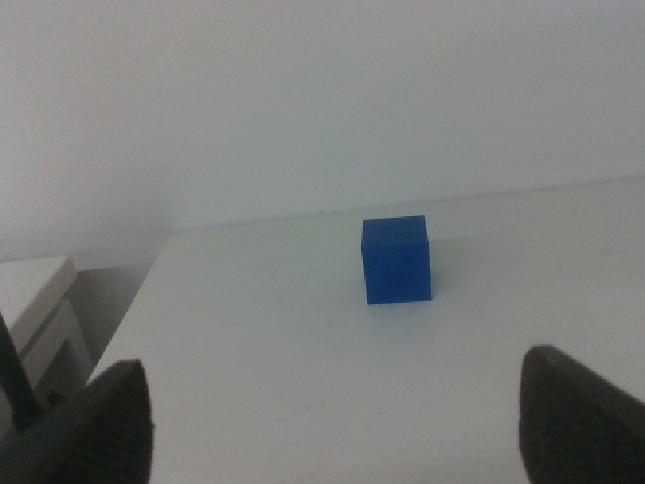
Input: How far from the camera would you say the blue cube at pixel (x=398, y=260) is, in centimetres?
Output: 45.5 cm, roughly.
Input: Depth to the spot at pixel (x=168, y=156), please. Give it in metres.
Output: Looks like 0.643 m.
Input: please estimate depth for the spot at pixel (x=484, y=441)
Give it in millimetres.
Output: 338 mm.
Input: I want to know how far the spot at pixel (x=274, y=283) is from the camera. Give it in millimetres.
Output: I'd estimate 541 mm.
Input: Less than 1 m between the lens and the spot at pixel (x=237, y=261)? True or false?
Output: True
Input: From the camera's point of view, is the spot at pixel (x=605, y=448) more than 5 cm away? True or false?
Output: True
